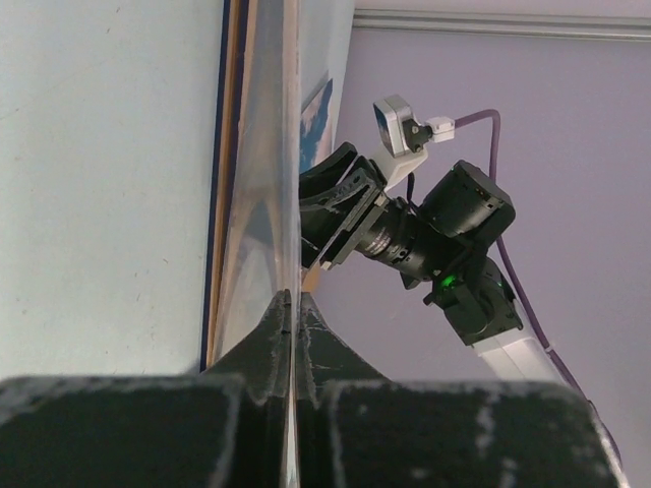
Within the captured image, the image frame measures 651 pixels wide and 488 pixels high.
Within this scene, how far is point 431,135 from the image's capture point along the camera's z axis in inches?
14.24

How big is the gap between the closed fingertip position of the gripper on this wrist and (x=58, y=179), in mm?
146

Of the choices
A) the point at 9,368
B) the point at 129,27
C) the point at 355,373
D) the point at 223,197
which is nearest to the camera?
the point at 355,373

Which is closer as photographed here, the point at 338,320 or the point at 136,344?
the point at 136,344

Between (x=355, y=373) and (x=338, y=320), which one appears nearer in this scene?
(x=355, y=373)

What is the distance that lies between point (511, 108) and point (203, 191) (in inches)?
27.25

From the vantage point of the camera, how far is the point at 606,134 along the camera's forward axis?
2.669ft

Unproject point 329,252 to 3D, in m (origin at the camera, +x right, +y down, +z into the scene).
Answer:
(0.003, 0.008, 0.391)

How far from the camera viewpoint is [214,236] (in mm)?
389

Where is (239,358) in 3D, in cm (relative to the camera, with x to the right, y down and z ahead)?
(-1.7, 2.3, 8.7)

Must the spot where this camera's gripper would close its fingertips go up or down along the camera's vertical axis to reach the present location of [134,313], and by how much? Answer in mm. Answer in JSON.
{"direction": "down", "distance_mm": 29}

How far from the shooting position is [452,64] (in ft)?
2.822

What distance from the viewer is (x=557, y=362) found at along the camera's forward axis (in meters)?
0.477

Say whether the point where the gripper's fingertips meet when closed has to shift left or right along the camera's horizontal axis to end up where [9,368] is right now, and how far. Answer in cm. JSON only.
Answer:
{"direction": "left", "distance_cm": 13.9}

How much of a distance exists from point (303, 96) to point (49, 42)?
431 mm

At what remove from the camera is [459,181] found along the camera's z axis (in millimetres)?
394

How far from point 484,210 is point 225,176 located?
0.757ft

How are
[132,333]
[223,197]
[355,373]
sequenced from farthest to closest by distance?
[223,197] > [132,333] > [355,373]

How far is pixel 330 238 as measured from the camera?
1.227 feet

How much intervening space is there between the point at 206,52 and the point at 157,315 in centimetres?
20.5

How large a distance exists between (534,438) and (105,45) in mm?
263

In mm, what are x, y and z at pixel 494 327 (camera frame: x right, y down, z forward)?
(161, 80, 428)

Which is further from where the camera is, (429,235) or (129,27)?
(429,235)

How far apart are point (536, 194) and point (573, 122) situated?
14.3cm

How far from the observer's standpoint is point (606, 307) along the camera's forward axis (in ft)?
2.731

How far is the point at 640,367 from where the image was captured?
82.4cm

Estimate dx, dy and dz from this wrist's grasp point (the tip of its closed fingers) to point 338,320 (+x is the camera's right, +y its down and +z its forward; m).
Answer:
(0.037, 0.146, 0.798)
